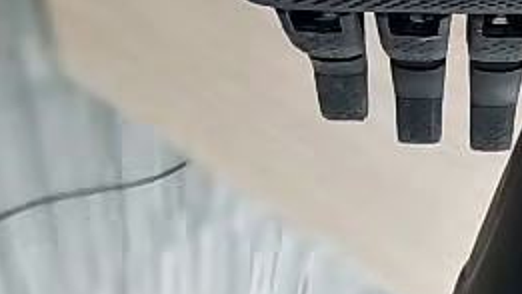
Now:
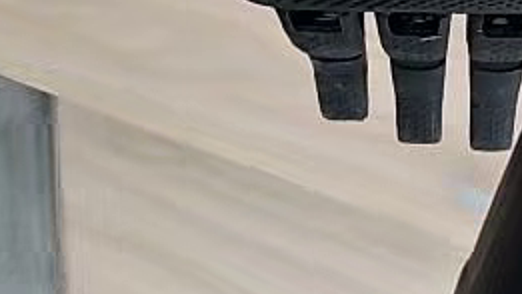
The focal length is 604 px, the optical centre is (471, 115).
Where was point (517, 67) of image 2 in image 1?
on the gripper
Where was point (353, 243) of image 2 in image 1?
out of view
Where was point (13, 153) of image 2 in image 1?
out of view
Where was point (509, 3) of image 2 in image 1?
on the gripper
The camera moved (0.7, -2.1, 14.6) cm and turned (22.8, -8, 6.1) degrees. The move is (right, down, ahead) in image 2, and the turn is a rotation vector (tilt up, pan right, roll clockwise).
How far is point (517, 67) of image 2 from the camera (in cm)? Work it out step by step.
In image 1: it moves with the camera, so can't triangulate
Depth ≈ 15.8 cm
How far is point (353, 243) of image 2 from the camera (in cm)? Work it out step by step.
In image 1: out of view, so can't triangulate
Depth ≈ 45.3 cm
